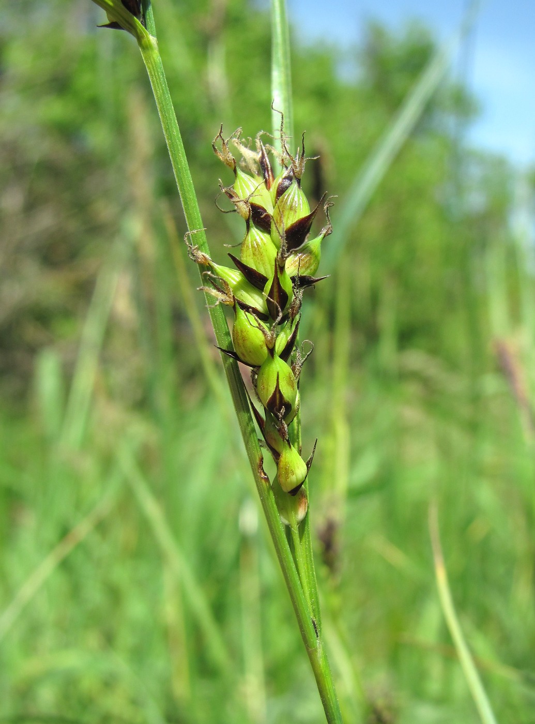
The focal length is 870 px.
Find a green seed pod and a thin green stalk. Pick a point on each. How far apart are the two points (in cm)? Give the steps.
Green seed pod: pixel (288, 211), depth ~ 5.1 cm
Thin green stalk: pixel (226, 345), depth ~ 5.1 cm
Offset in the image plane ~ 0.9 cm
Depth offset = 5.1 - 5.1 = 0.0 cm
Straight-line distance = sqrt(offset in the image plane**2 + depth offset**2) = sqrt(0.9**2 + 0.0**2) = 0.9 cm
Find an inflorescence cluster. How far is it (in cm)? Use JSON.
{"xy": [271, 287], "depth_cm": 5.0}
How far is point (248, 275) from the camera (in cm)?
5.1
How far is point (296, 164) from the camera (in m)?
0.053
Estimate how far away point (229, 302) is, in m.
0.051
